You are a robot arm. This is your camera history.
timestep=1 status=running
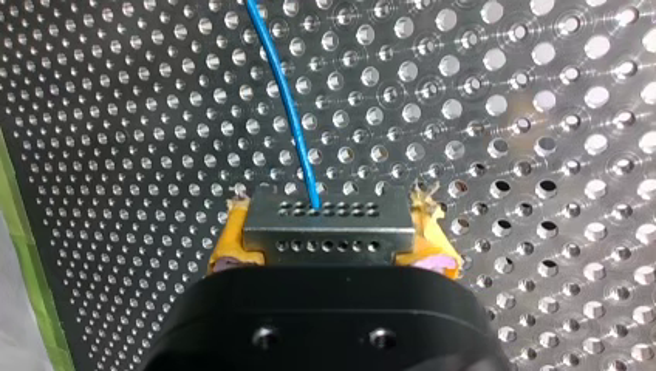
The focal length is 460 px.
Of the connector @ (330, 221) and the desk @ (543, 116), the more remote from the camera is the desk.
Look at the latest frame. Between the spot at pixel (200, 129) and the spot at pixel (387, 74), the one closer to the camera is the spot at pixel (387, 74).
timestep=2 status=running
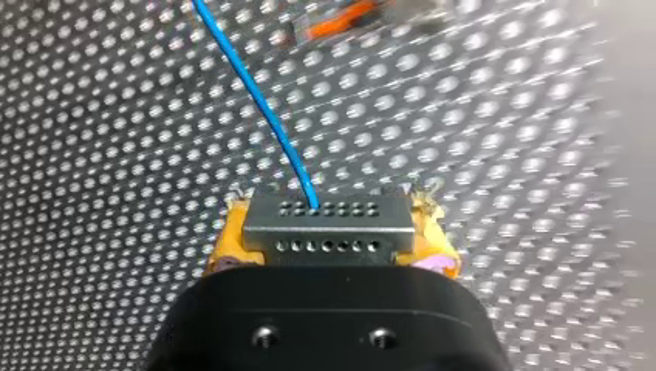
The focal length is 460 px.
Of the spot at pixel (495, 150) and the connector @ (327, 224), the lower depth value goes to the connector @ (327, 224).
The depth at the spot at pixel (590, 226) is 29 cm.
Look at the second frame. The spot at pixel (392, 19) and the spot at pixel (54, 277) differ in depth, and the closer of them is the spot at pixel (392, 19).
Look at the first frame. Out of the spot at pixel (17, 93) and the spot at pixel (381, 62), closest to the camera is the spot at pixel (381, 62).
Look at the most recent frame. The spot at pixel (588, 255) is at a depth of 29 cm.
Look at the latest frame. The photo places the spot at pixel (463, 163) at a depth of 30 cm.
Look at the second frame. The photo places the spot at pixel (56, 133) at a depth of 41 cm.
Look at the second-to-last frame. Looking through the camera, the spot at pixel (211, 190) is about 32 cm away.
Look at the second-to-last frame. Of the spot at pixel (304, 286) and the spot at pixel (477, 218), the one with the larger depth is the spot at pixel (477, 218).
